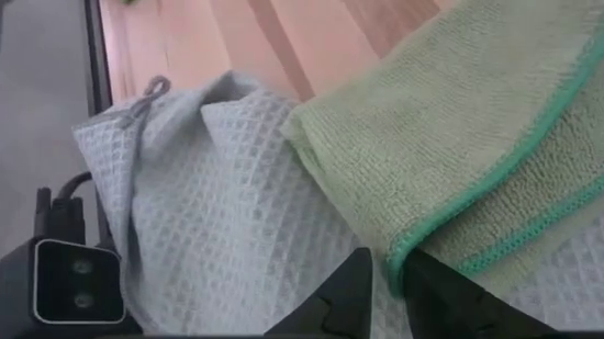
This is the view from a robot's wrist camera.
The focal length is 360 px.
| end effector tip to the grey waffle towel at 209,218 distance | 13 cm |
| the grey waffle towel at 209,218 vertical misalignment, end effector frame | 3 cm down |
